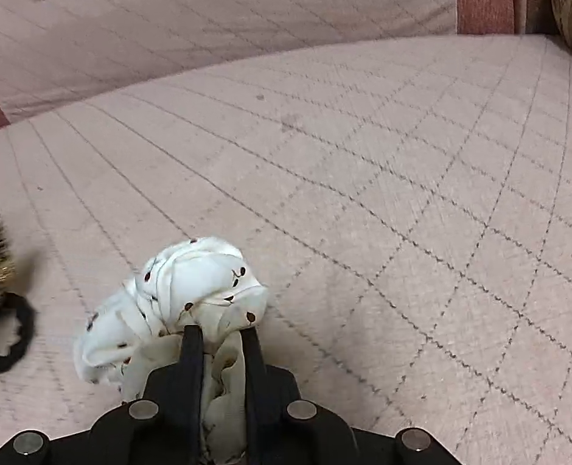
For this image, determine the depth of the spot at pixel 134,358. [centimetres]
11.8 centimetres
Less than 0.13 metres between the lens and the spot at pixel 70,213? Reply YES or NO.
NO
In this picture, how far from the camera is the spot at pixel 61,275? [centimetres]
19.3 centimetres
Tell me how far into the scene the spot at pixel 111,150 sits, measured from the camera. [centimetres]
27.5 centimetres
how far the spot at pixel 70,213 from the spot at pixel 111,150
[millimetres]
72 millimetres
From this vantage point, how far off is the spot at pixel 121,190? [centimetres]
23.7 centimetres
